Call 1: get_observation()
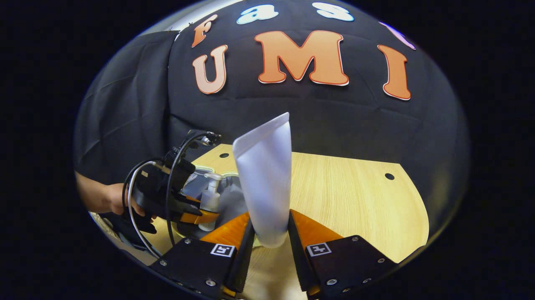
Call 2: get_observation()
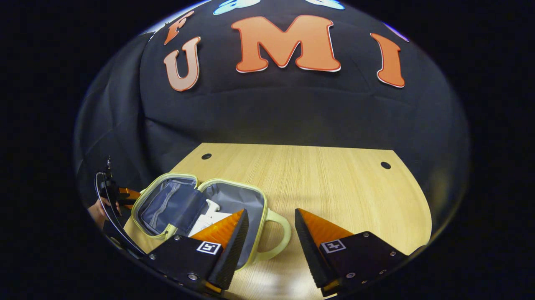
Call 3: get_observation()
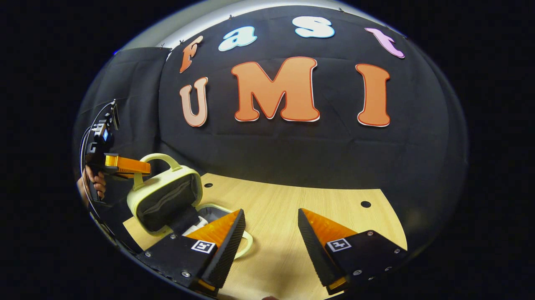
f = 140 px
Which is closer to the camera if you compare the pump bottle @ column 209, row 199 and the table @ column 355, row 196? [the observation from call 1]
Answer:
The pump bottle
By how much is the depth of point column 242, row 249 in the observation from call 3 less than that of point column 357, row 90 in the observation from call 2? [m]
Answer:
0.053 meters
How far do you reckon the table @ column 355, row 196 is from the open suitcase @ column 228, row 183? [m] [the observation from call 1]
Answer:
About 0.463 meters
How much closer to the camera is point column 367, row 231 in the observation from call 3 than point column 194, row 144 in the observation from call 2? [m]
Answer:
0.661 meters
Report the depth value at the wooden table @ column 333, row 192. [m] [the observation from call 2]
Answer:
About 0.389 meters
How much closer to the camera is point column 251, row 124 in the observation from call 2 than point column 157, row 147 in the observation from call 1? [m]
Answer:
0.171 meters
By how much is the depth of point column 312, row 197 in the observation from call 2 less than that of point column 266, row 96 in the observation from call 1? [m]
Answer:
0.162 meters
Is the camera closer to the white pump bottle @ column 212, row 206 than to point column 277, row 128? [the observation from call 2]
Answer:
Yes
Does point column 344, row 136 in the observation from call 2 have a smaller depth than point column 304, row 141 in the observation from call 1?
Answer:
Yes
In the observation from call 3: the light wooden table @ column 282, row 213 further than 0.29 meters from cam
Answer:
Yes
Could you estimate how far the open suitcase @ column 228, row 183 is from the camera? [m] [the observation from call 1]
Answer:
About 0.458 meters
